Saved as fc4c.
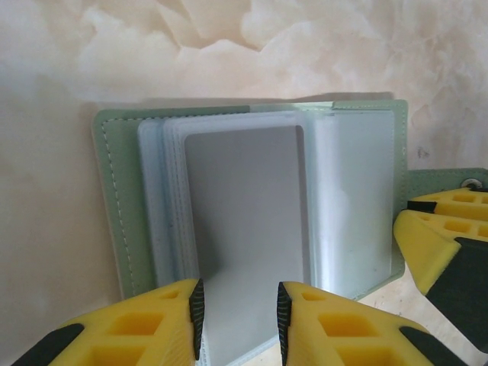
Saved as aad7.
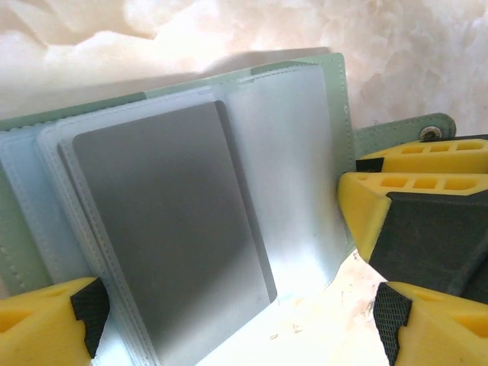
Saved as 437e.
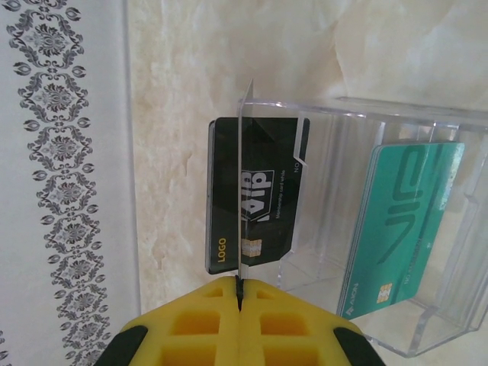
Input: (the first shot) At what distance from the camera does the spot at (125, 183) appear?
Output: About 3.7 inches.
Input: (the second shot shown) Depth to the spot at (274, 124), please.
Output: It's about 4.8 inches away.
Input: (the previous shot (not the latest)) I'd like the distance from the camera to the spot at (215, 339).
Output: About 4.5 inches from the camera.
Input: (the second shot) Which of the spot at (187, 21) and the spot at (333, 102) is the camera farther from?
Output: Probably the spot at (333, 102).
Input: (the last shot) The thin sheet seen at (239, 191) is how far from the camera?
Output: That's 6.0 inches.
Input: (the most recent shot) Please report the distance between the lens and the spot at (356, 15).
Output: Roughly 6.3 inches from the viewpoint.
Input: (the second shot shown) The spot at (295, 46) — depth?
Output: It's about 5.6 inches away.
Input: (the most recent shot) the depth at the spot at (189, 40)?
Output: About 10.3 inches.
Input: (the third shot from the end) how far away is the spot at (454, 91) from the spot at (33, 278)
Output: Somewhere around 10.3 inches.
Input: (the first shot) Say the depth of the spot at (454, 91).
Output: The depth is 8.2 inches.
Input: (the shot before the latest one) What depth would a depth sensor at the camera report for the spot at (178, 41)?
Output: Roughly 4.4 inches.
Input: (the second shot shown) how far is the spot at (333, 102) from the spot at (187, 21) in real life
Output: I'd say 3.1 inches.
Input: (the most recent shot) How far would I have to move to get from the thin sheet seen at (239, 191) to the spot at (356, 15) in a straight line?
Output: Roughly 4.5 inches in a straight line.
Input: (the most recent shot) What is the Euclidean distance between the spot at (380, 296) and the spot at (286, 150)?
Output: Approximately 3.4 inches.
